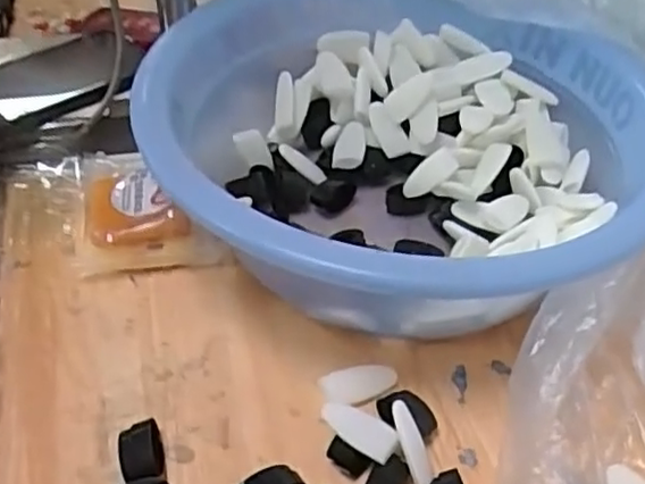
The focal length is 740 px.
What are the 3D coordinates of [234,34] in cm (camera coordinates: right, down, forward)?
(-6.4, -15.2, 56.0)

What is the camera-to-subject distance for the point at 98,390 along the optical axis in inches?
17.19

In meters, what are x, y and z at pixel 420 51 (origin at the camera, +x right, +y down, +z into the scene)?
(0.085, -0.162, 0.633)

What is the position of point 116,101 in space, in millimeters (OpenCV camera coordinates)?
(-154, -105, 580)

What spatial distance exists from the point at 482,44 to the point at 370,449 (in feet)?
1.173

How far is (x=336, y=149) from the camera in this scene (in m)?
0.577

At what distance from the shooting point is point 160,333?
1.540 feet

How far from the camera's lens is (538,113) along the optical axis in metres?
0.572

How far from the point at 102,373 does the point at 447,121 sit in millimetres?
318

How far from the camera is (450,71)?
618mm

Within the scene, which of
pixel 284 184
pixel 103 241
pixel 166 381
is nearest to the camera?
pixel 166 381

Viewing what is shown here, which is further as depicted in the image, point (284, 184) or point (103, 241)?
point (284, 184)

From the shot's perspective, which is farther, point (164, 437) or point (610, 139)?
point (610, 139)

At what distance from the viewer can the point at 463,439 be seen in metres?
0.410

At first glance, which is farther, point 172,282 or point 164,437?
point 172,282

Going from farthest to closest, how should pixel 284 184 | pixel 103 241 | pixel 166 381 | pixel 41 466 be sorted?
pixel 284 184, pixel 103 241, pixel 166 381, pixel 41 466

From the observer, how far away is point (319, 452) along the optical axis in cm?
39.6

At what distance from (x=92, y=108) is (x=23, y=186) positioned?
0.077m

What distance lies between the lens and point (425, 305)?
16.16 inches

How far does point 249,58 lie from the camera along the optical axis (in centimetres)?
58.3

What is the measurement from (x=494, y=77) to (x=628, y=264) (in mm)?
263

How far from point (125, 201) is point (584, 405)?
0.321 m
